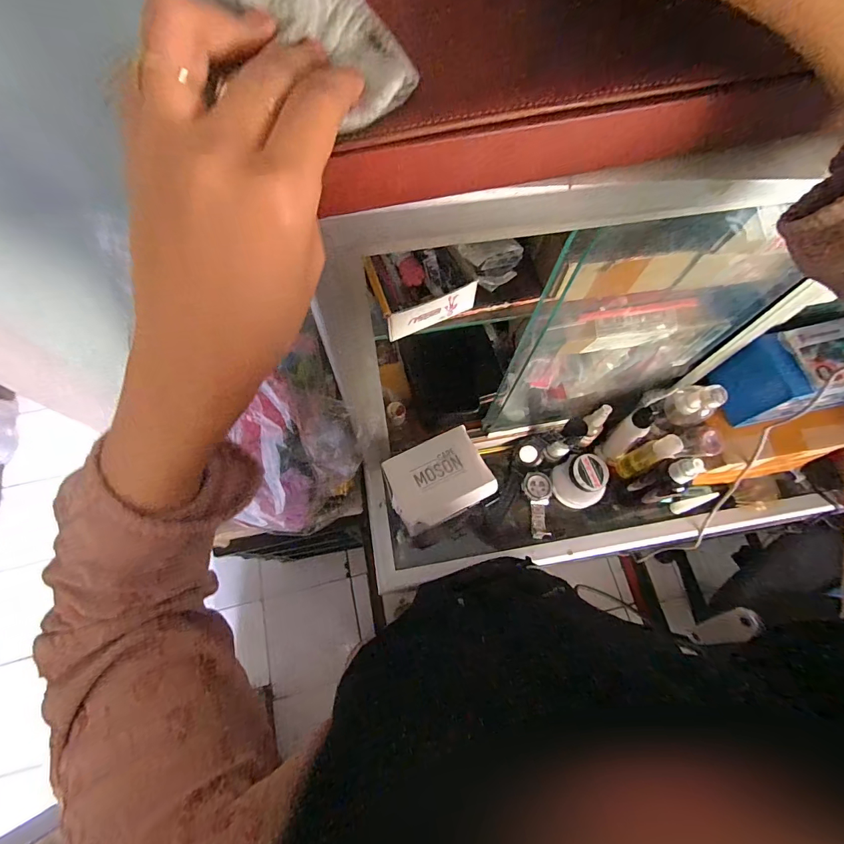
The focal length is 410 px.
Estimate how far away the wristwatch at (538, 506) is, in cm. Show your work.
Endpoints: (533, 471), (543, 539)
Physical size ≈ 10.8 cm
Size in the image = √((543 - 533)² + (539 - 471)²) = 69 px
Distance from the camera = focal length × physical size / size in the image = 410 × 10.8 / 69 = 64.2 cm
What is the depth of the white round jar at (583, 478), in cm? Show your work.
Endpoints: (549, 476), (609, 476)
Physical size ≈ 9.5 cm
Size in the image = 609 - 549 = 60 px
Distance from the camera = focal length × physical size / size in the image = 410 × 9.5 / 60 = 64.9 cm
